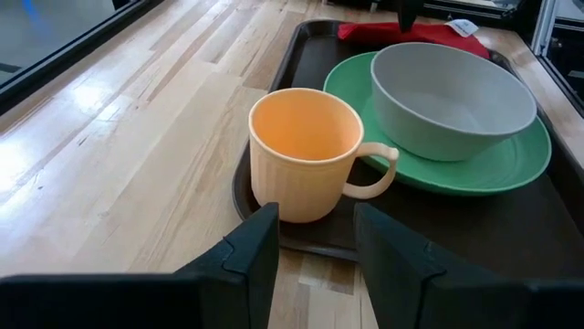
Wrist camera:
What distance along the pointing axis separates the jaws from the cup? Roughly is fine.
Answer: 17 cm
